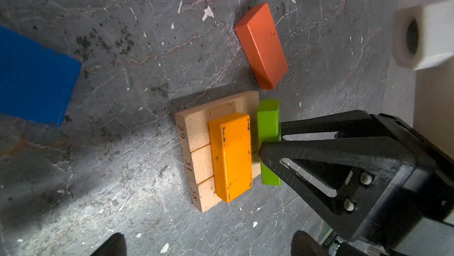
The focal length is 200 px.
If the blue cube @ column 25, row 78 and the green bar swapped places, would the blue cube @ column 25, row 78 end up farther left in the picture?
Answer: No
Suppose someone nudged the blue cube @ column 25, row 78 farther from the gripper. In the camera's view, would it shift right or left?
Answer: Left
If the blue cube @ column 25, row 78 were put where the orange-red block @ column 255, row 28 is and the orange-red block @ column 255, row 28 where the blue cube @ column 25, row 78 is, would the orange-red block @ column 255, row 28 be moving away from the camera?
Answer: No
